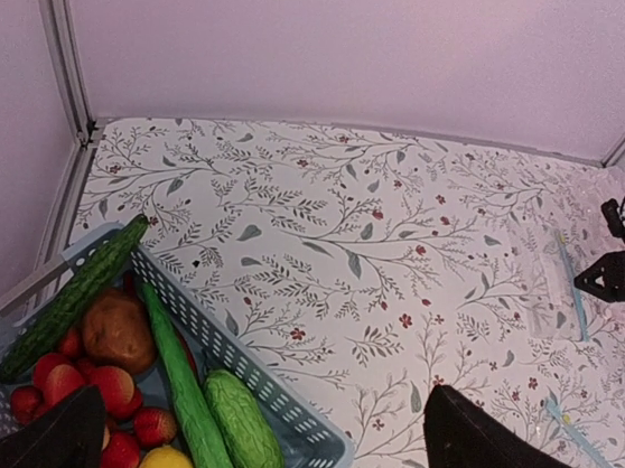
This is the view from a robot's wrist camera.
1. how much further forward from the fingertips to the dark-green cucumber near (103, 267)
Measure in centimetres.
about 19 centimetres
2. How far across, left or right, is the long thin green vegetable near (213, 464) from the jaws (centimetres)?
left 4 centimetres
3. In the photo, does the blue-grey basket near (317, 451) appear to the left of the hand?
no
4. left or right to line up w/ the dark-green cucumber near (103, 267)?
left
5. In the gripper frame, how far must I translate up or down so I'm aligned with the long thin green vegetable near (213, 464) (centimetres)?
down 19 centimetres
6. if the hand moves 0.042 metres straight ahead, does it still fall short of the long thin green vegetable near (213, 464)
yes
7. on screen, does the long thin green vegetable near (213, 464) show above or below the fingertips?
below
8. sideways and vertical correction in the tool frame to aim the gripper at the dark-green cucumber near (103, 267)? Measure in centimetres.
left 14 centimetres, down 8 centimetres
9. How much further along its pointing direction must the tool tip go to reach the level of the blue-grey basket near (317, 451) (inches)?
about 5 inches
